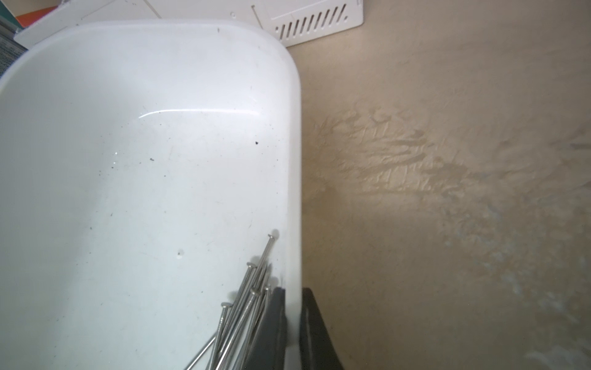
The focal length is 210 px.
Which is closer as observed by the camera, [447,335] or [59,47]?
[447,335]

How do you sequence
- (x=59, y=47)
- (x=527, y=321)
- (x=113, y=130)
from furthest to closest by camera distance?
(x=113, y=130) > (x=59, y=47) > (x=527, y=321)

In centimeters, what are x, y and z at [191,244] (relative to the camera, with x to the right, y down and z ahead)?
(-6.9, 3.9, 14.2)

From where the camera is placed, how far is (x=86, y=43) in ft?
0.439

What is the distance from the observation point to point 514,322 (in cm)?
9.5

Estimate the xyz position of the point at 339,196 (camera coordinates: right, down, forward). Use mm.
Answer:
(32, 8, 139)

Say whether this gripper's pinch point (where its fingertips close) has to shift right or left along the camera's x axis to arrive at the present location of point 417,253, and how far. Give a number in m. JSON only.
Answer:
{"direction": "right", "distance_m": 0.069}

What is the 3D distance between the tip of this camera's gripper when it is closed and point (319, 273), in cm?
3.8

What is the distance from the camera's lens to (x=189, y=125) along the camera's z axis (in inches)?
6.68

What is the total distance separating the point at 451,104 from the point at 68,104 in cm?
25.6

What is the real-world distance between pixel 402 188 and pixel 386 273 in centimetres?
4.8

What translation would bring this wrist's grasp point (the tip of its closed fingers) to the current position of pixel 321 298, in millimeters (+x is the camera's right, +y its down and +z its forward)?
(17, 14, 30)

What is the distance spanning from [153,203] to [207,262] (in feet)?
0.195

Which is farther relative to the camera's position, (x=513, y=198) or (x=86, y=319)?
(x=86, y=319)

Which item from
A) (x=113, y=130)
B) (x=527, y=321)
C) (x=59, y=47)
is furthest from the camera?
(x=113, y=130)

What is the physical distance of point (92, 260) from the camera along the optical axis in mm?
144

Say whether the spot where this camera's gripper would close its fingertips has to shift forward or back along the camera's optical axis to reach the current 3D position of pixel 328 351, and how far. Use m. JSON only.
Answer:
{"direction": "back", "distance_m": 0.033}

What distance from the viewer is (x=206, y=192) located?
15.2 centimetres

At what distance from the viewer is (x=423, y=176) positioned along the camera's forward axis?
12.6 centimetres

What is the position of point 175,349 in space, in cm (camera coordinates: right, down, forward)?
(-7.1, 9.3, 12.5)

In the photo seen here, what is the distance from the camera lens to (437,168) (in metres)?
0.124

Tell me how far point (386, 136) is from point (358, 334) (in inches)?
4.47

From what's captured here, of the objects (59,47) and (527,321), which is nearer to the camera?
(527,321)

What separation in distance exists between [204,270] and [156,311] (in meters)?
0.037

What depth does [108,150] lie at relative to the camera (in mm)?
164

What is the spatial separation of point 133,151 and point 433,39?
0.241 m

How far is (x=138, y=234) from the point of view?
14.7 centimetres
